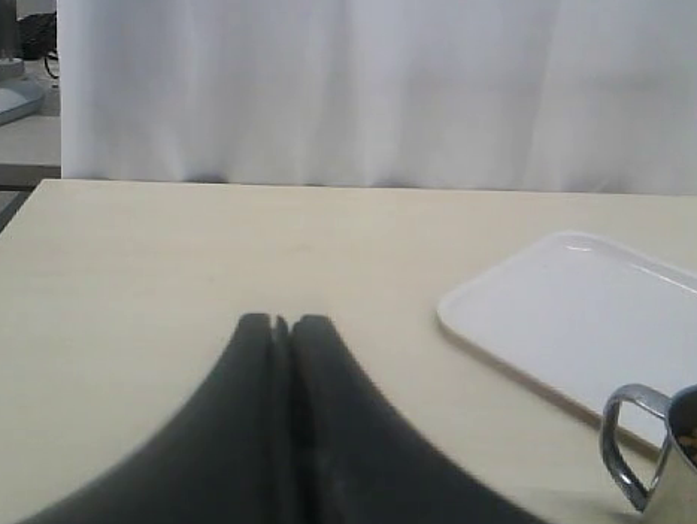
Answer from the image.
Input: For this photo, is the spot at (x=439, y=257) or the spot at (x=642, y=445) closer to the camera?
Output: The spot at (x=642, y=445)
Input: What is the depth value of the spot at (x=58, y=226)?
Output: Approximately 63.0 cm
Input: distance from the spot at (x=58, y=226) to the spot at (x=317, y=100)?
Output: Approximately 26.0 cm
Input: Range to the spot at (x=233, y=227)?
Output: Approximately 64.1 cm
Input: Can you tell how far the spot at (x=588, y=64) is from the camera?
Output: Approximately 66.4 cm
